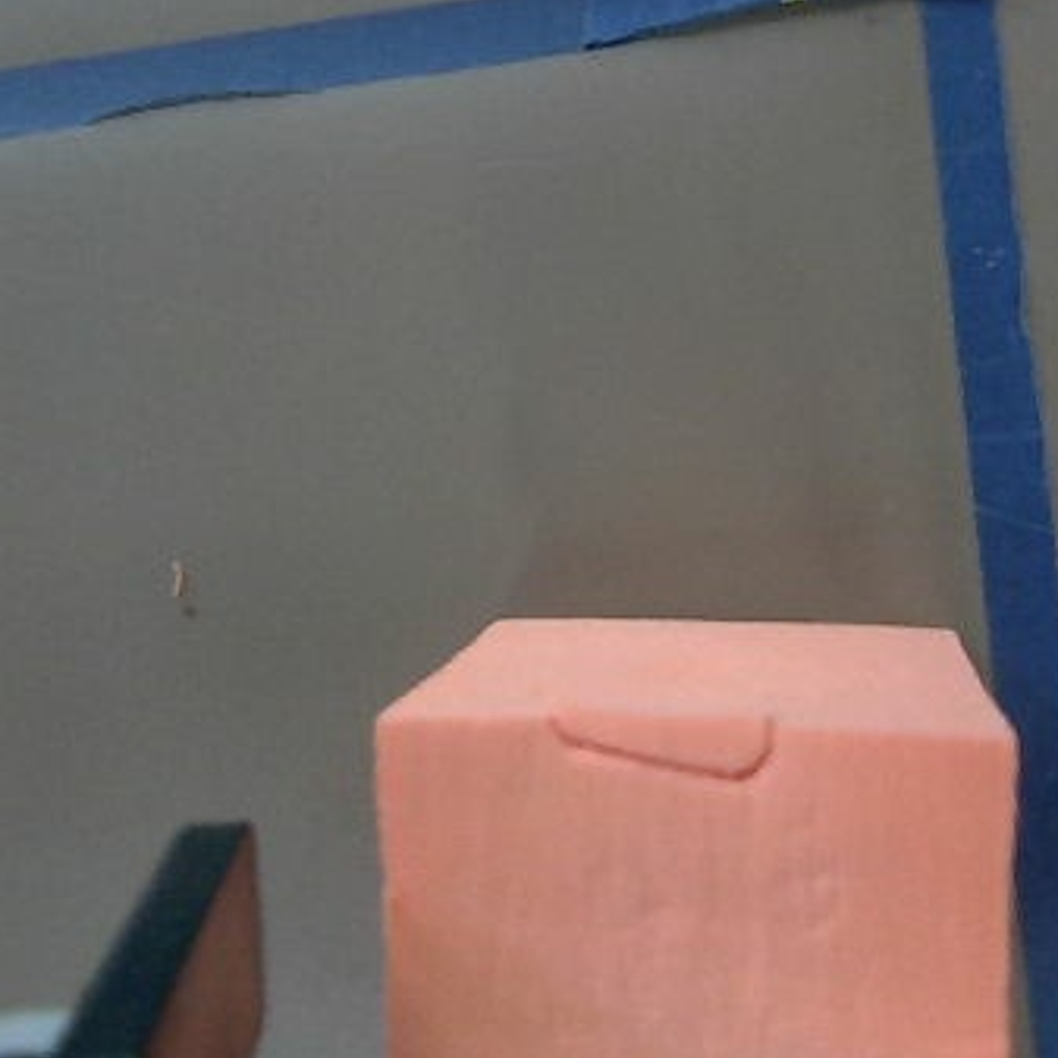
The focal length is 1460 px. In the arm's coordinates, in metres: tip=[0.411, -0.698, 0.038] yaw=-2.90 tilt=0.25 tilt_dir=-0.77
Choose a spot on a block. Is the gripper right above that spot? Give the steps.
Block: at (698, 874)
Going straight down, the gripper lands at: (692, 849)
Error right in the picture ~ 0.003 m
Error up in the picture ~ 0.003 m
Picture right, in the arm's axes = (cos(yaw), sin(yaw)) = (cos(-2.90), sin(-2.90)) = (-0.971, -0.239)
Picture up, in the arm's axes = (-sin(yaw), cos(yaw)) = (0.239, -0.971)
Move = error right * picture right + error up * picture up = 0.003 * (-0.971, -0.239) + 0.003 * (0.239, -0.971) = (-0.002, -0.004) m
Goal = tip + move = (0.411, -0.698) + (-0.002, -0.004) = (0.409, -0.702) m
Distance to move = sqrt((-0.002)**2 + (-0.004)**2) = 0.004 m
Lined up (within 0.02 m)? 0.004 < 0.02, so yes
